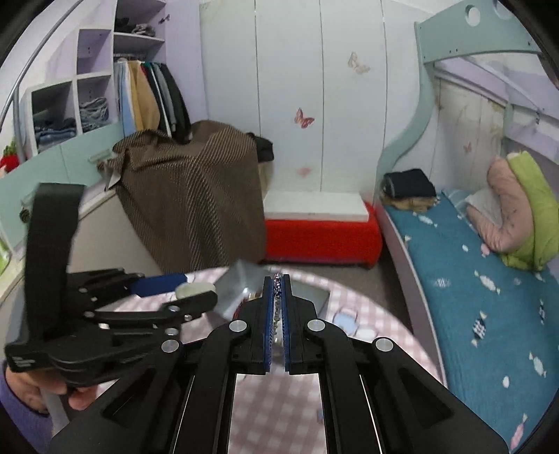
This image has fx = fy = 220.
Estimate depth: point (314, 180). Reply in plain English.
Point (314, 180) is at a depth of 142.7 centimetres.
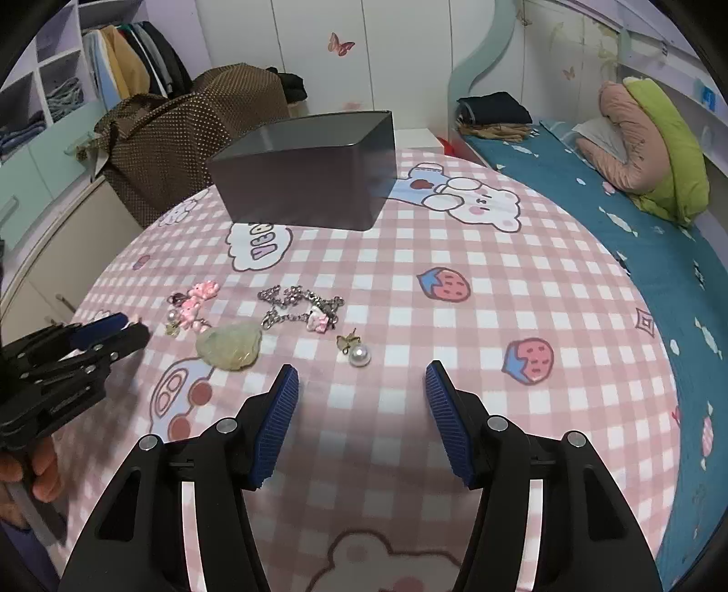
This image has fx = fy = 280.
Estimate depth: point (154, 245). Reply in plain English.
Point (154, 245) is at a depth of 25.9 centimetres.
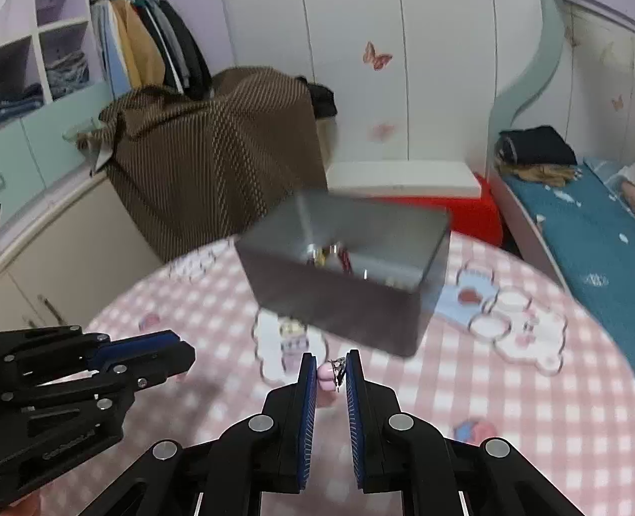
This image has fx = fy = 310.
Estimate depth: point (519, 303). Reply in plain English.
Point (519, 303) is at a depth of 22.1 centimetres.
